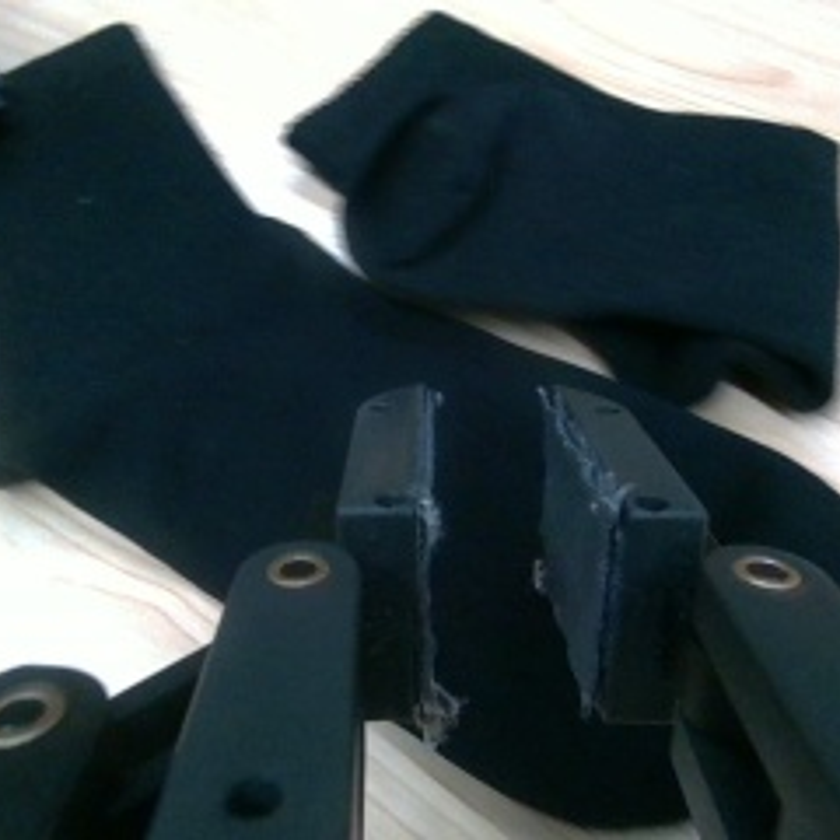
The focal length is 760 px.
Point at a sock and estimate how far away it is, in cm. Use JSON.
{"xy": [586, 211], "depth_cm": 18.6}
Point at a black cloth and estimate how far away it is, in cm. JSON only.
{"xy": [187, 341], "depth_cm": 17.7}
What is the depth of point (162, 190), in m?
0.20
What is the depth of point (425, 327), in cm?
17.7
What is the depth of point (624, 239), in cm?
18.2
